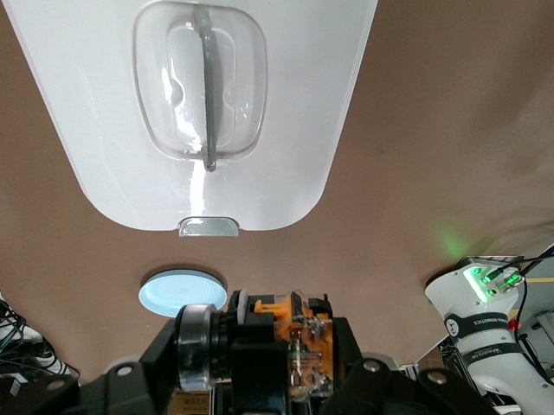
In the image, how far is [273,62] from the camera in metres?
0.246

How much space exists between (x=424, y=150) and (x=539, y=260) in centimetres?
41.8

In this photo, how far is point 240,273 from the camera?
0.708m

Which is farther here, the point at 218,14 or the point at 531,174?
the point at 531,174

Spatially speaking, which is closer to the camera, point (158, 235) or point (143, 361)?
point (143, 361)

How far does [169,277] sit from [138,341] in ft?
1.167

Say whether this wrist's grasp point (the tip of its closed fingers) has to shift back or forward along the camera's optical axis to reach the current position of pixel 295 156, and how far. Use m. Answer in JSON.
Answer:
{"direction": "forward", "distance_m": 0.147}

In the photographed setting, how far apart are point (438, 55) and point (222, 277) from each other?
0.552 meters

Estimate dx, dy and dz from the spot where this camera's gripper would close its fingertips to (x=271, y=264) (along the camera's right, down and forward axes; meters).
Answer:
(-0.005, 0.057, 0.532)

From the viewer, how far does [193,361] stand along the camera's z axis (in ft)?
0.419

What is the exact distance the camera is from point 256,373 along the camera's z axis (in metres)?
0.128

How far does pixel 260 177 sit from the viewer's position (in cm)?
32.3

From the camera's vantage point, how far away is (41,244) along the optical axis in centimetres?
57.9

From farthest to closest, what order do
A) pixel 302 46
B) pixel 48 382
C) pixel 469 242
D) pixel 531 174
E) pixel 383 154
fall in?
pixel 469 242, pixel 531 174, pixel 383 154, pixel 302 46, pixel 48 382

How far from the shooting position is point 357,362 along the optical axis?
4.48 inches

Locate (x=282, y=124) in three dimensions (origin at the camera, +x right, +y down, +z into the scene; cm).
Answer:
(0.3, -7.2, 28.5)

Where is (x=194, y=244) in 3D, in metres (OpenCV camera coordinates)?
(-0.157, 0.066, 0.622)

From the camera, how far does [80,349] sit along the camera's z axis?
89.7 cm

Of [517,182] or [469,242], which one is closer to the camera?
[517,182]

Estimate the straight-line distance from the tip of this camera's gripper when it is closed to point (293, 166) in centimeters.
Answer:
18.5

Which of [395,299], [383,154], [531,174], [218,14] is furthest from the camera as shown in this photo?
[395,299]

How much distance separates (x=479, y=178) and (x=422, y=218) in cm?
11.9

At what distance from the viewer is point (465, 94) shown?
452mm

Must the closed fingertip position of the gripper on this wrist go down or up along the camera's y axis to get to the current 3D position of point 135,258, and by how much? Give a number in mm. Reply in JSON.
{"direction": "down", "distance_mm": 34}

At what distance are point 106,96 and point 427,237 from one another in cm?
63.1

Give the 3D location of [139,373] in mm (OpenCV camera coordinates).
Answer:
(-46, 55, 110)

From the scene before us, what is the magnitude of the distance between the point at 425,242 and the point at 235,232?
485 mm
